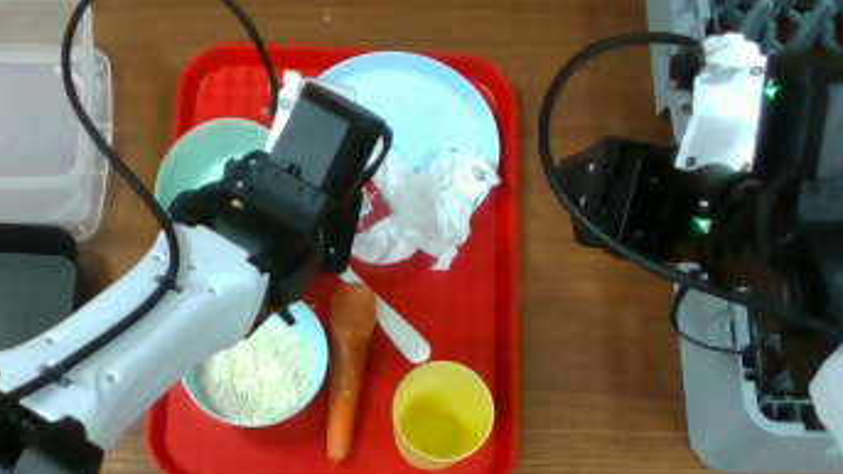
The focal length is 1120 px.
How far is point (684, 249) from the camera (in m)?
0.65
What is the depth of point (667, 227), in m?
0.65
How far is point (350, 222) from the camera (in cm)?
79.9
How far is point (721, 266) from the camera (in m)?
0.62
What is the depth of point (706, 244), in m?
0.62
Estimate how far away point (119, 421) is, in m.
0.52
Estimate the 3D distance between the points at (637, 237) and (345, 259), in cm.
22.2
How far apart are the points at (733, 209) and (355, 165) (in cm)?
21.9
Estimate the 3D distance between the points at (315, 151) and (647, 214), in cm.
19.8
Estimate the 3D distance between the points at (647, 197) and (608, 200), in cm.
2.4
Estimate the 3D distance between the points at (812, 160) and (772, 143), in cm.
2.8
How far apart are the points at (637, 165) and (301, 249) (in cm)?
19.8
